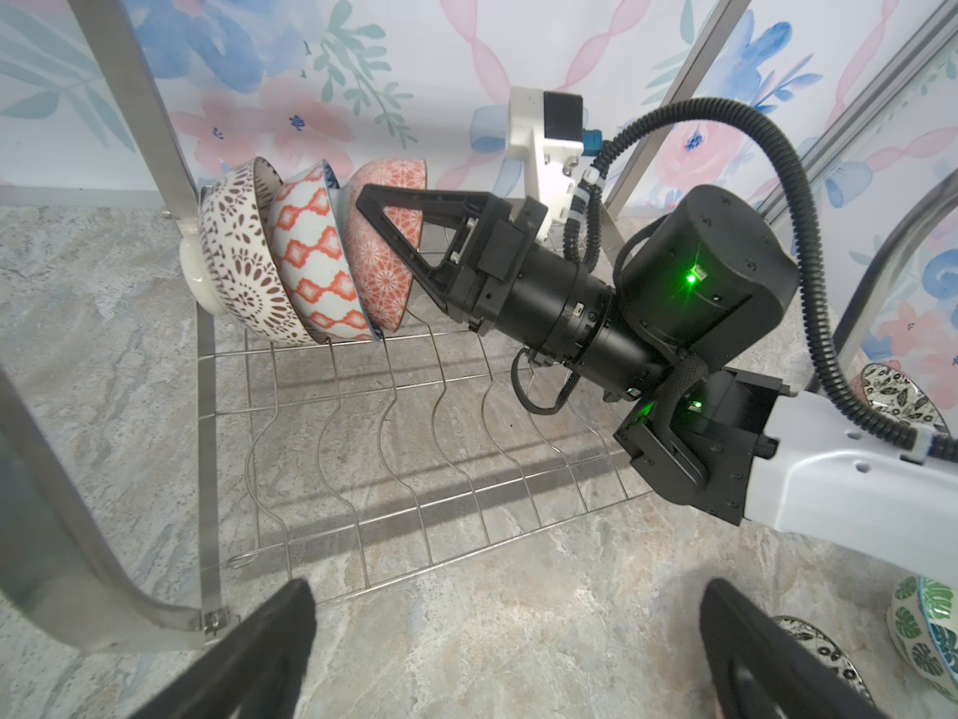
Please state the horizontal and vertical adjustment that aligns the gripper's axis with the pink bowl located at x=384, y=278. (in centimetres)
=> Left 7.7 centimetres / up 2.2 centimetres
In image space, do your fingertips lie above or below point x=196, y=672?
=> Above
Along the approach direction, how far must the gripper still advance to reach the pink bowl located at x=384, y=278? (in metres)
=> 0.189 metres
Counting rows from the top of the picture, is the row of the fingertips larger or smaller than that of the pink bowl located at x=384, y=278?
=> Larger
